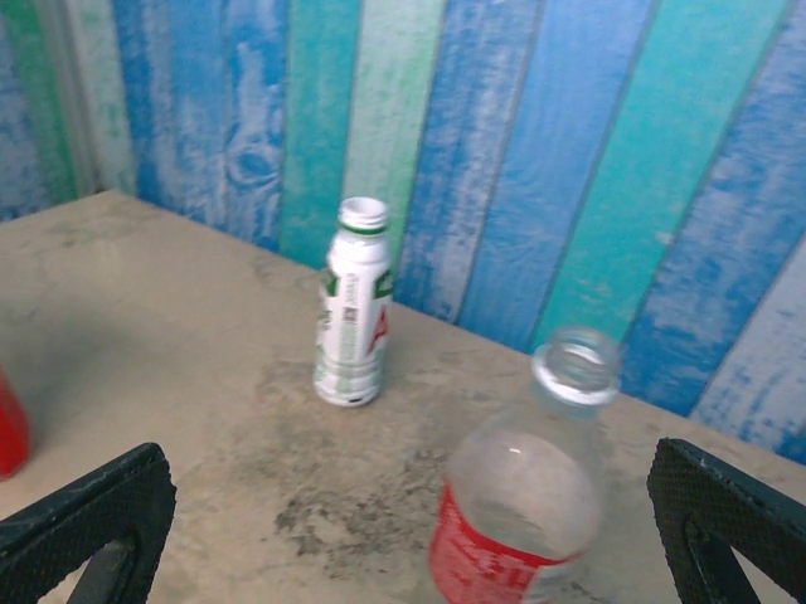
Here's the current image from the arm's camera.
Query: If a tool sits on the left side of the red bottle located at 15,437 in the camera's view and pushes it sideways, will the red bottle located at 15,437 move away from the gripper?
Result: no
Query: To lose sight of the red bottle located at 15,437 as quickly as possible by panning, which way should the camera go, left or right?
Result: right
